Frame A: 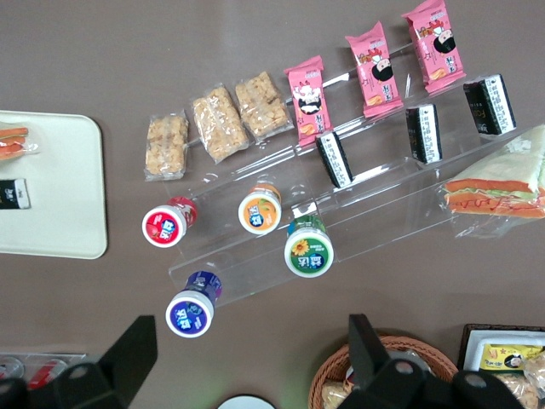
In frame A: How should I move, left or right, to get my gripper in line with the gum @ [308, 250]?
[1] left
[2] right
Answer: [2] right
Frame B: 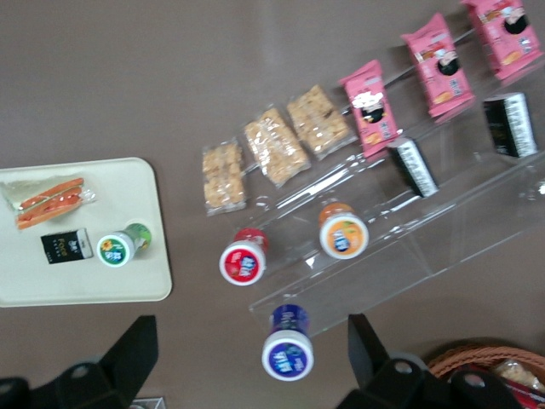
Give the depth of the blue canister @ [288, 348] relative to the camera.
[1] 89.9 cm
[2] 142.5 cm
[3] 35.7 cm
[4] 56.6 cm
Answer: [3] 35.7 cm
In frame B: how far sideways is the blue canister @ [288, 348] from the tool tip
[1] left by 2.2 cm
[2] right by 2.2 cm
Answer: [2] right by 2.2 cm
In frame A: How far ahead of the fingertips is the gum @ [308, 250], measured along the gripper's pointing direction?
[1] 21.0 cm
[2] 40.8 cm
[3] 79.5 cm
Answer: [1] 21.0 cm
